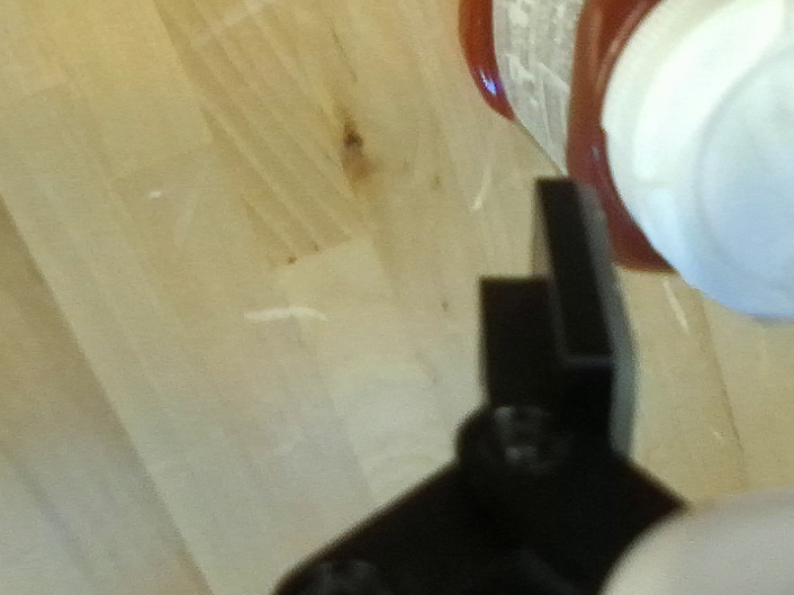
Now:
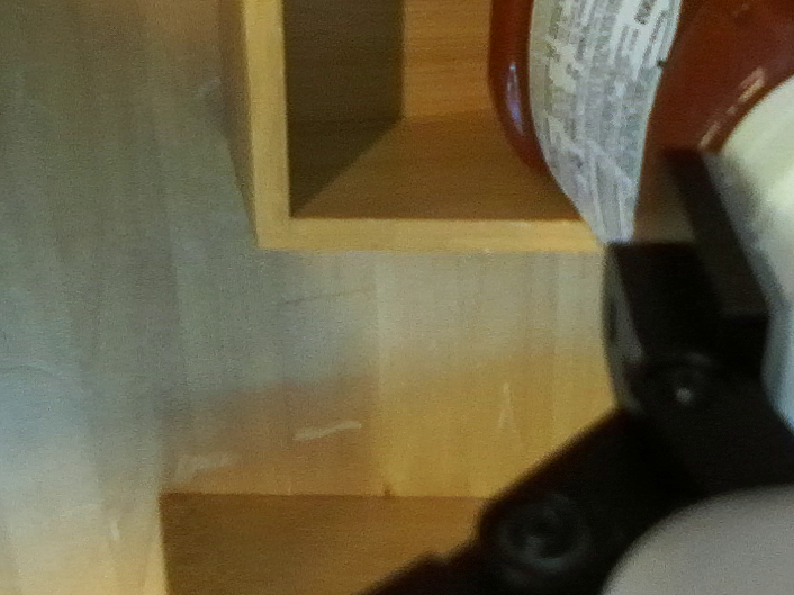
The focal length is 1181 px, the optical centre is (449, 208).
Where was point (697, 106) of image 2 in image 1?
moved
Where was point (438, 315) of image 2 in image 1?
out of view
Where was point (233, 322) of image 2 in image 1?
out of view
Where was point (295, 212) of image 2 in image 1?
out of view
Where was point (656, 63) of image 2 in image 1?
moved
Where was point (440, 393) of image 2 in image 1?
out of view
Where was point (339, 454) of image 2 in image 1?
out of view
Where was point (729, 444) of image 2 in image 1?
on the gripper
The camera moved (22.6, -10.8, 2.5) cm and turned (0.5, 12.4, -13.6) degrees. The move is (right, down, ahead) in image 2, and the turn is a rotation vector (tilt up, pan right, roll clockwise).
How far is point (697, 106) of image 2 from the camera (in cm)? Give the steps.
Match in image 1: it moved, so can't triangulate
Depth ≈ 16.7 cm
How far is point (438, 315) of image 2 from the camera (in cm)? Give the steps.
Match in image 1: out of view, so can't triangulate
Depth ≈ 35.4 cm
